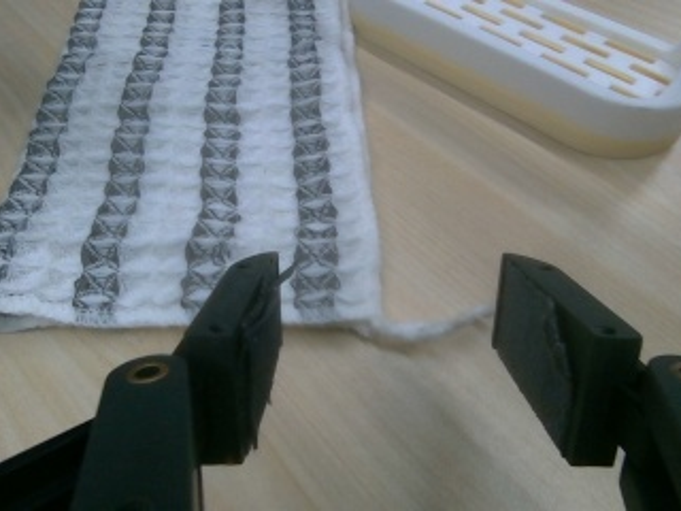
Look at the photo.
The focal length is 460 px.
In this image, which is closer: pixel (556, 282) or pixel (313, 213)?
Pixel (556, 282).
Is pixel (528, 86) or is pixel (205, 416) the farther one from the camera?
Pixel (528, 86).
Pixel (18, 407) or pixel (441, 69), which one's closer?
Pixel (18, 407).
